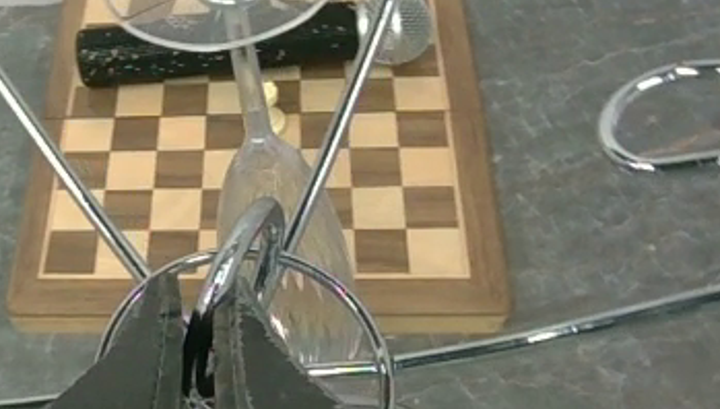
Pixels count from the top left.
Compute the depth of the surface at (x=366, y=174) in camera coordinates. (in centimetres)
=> It's 55.9 centimetres away.
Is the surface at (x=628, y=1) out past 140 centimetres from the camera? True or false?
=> False
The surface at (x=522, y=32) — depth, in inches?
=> The surface at (x=522, y=32) sits about 26.3 inches away.
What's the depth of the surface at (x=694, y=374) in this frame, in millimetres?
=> Maybe 526 millimetres.
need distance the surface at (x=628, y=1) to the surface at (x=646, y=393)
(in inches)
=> Around 12.1 inches.
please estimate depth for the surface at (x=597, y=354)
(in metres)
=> Estimated at 0.530 metres.
